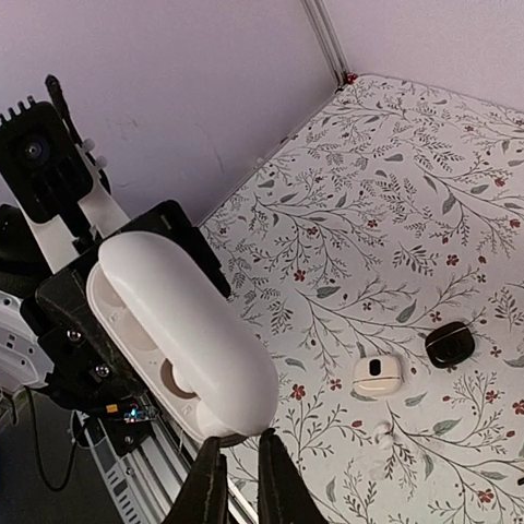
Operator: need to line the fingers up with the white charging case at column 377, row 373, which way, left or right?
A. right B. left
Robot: A
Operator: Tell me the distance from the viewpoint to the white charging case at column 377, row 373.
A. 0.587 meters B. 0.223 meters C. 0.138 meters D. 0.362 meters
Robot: D
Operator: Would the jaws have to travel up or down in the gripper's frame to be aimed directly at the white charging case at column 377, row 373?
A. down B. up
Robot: A
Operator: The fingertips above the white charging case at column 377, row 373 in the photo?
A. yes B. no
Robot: B
